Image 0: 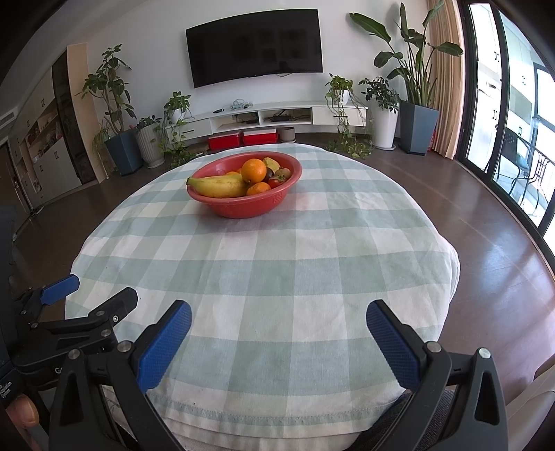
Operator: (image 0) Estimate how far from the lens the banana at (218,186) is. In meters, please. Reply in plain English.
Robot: 0.289 m from the camera.
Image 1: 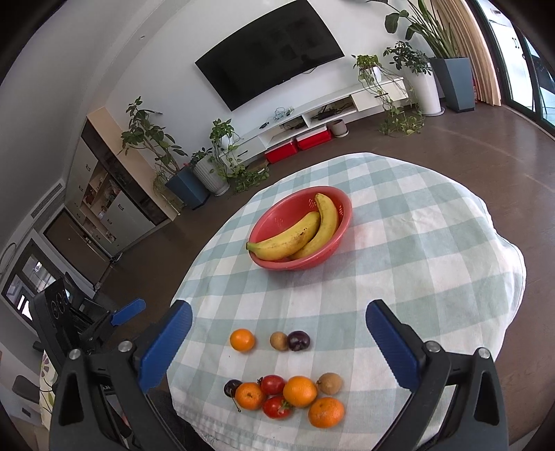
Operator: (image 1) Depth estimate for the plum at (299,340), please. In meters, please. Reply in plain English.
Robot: Its depth is about 0.248 m.
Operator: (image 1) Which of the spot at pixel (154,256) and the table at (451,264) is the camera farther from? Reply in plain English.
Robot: The spot at pixel (154,256) is more distant.
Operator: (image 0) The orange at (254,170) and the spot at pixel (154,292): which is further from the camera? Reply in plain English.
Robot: The orange at (254,170) is farther.
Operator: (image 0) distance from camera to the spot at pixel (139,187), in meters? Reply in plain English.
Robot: Roughly 1.725 m from the viewpoint.
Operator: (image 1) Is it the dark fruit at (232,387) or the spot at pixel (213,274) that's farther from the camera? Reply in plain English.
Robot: The spot at pixel (213,274) sits farther back.
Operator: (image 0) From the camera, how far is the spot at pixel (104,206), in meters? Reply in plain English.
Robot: It's roughly 1.595 m from the lens.
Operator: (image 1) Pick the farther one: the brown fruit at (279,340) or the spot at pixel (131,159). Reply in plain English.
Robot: The spot at pixel (131,159), by depth.
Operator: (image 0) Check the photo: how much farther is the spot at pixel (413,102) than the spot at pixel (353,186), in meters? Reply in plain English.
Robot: Roughly 1.039 m.
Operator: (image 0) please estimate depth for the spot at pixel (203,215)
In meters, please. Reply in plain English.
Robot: The depth is 0.352 m.
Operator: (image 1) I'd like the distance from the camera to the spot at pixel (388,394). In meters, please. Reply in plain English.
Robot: Estimated at 0.160 m.
